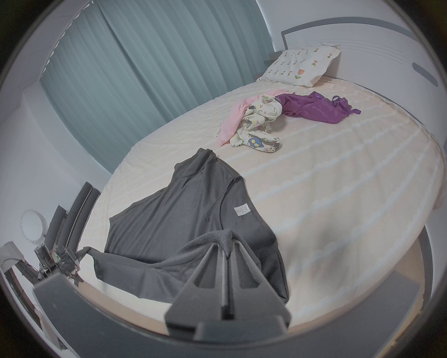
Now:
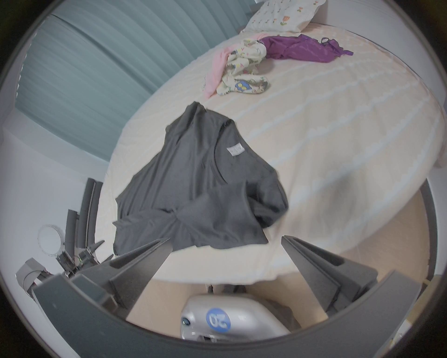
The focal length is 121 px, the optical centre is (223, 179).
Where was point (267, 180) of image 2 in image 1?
[268, 247]
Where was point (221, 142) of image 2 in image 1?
[228, 198]
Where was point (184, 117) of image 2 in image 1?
[195, 162]
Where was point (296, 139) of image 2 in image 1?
[301, 208]
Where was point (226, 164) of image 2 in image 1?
[230, 222]
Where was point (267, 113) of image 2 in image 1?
[276, 176]
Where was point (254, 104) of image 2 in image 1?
[264, 163]
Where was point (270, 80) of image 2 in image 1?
[281, 140]
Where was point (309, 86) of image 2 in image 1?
[318, 151]
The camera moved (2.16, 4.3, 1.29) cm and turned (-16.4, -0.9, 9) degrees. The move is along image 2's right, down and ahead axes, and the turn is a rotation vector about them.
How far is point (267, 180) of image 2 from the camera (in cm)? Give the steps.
Same point in image 1: (268, 247)
Lens distortion: too large to triangulate
Estimated depth ≈ 17.7 cm
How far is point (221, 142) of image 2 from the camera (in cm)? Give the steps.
Same point in image 1: (228, 198)
Lens distortion: small
Corrected for the turn = (228, 198) rotated by (16.4, 0.9, -9) degrees = (230, 162)
Parallax in y = 162 − 142 = 20 px
Pixels from centre = 162 − 179 = -17 px
Depth = (focal length × move down − pixels from centre × move ahead) / parallax = (121 × 4.3 − (-17) × 1.29) / 20 = (520.3 − (-21.93)) / 20 = 542.23 / 20 = 27.1 cm
